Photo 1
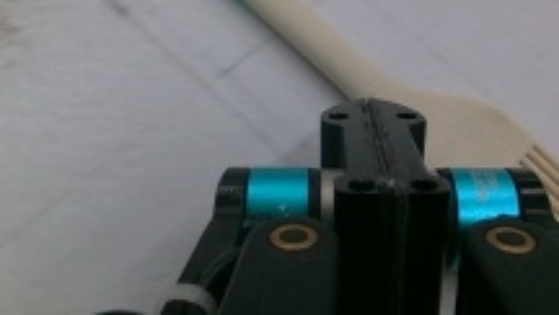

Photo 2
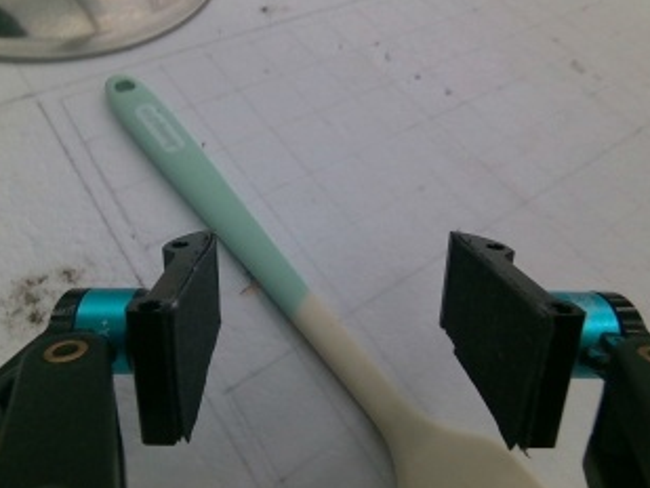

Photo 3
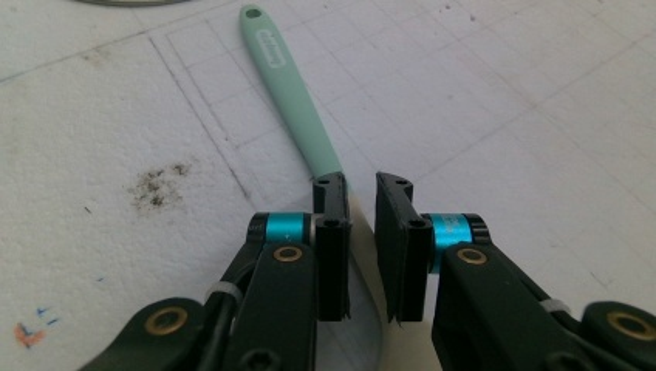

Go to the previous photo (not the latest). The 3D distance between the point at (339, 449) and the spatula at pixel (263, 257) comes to 5 centimeters.
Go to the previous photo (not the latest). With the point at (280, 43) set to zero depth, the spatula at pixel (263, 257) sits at -6 centimeters.
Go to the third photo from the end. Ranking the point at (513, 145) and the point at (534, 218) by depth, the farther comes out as the point at (513, 145).
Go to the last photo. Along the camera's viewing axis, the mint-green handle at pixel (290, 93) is 14 centimeters out.
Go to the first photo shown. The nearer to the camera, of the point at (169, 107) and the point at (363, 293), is the point at (363, 293).
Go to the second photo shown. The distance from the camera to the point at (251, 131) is 16 centimeters.
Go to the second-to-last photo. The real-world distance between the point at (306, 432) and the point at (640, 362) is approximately 7 centimeters.
